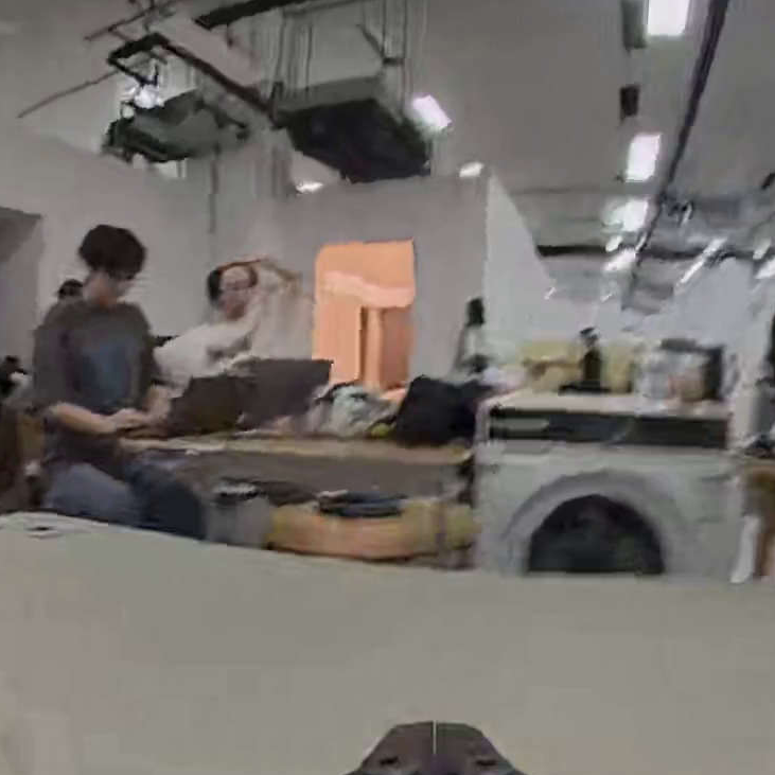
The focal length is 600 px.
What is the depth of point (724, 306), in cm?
757.9
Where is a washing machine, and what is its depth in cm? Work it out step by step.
Position in the image: (582, 479)
Opposite edges: (475, 480), (742, 489)
Apparent size = √((742 − 475)² + (489 − 480)²) = 267 px
Actual size ≈ 63.1 cm
Depth = focal length × actual size ÷ apparent size = 600 × 63.1 ÷ 267 = 141.8 cm
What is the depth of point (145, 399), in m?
1.907
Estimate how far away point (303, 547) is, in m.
1.665
